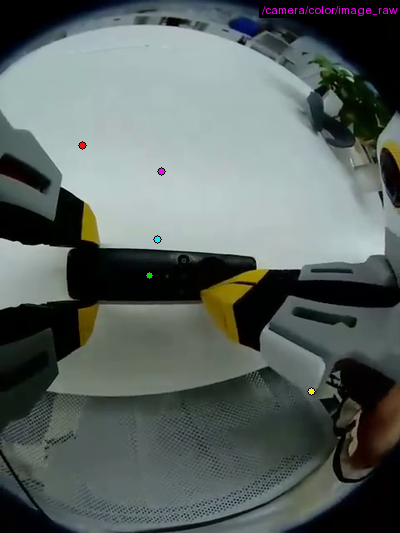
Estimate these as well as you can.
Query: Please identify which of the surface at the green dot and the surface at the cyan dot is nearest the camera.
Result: the surface at the green dot
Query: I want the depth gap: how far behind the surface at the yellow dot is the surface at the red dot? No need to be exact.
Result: about 3 inches
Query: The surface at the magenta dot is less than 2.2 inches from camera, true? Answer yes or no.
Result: no
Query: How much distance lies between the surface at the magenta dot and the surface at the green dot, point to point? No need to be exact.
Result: about 4 inches
